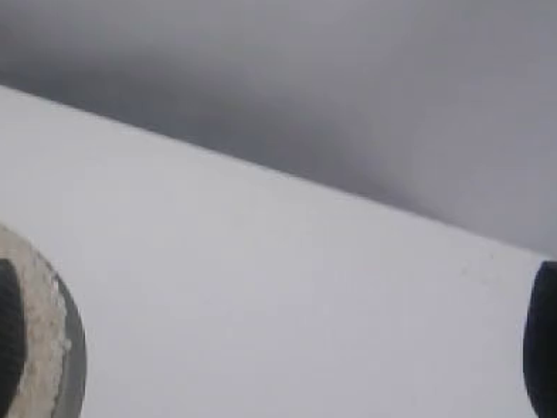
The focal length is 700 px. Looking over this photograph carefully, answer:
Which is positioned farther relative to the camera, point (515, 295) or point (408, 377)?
point (515, 295)

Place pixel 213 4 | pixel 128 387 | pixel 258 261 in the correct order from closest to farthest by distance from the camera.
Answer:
pixel 128 387 < pixel 258 261 < pixel 213 4

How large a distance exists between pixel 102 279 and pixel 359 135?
23.7 cm

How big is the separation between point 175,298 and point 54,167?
137 millimetres

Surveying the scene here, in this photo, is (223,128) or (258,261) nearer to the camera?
(258,261)

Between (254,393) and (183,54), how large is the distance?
0.30 meters

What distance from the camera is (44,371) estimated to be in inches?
10.22

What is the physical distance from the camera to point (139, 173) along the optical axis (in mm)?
463

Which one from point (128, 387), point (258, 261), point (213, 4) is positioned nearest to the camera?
point (128, 387)

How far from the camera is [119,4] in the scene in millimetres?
528

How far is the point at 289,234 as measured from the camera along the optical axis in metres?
0.45

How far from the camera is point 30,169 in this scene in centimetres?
43.4

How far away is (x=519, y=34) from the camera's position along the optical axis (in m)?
0.46

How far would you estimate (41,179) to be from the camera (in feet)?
1.41

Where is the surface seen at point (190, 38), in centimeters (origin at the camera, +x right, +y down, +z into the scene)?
(-6.7, -13.0, 52.6)

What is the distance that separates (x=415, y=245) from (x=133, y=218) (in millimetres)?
188

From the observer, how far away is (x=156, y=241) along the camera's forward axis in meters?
0.40

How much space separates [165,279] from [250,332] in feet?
0.18

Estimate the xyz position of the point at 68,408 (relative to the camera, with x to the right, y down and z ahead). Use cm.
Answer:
(-7.3, 6.9, 25.0)

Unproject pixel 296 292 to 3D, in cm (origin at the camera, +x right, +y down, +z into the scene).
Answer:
(1.0, 4.7, 39.7)

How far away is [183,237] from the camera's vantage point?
41.4 cm

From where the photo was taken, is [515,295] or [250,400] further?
[515,295]

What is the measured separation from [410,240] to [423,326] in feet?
0.29
